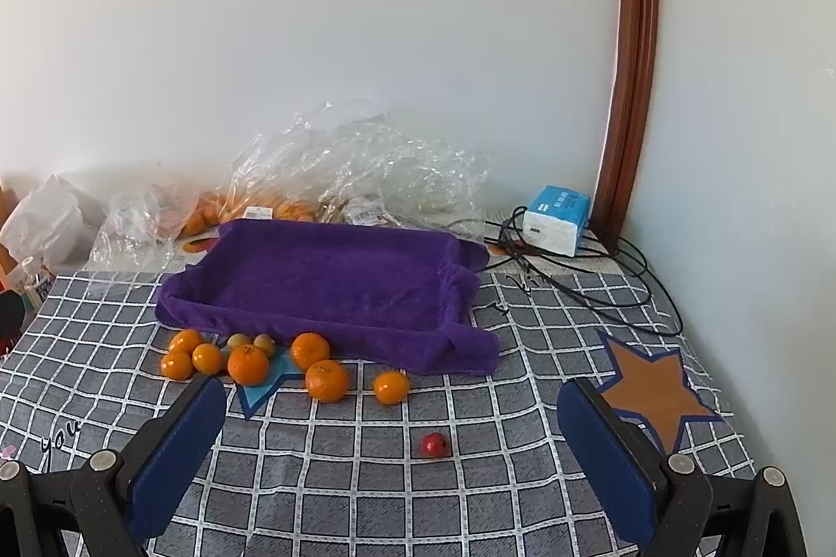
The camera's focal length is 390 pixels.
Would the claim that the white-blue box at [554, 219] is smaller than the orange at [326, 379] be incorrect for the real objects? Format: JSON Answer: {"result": "yes"}
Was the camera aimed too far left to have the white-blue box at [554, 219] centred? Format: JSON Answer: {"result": "yes"}
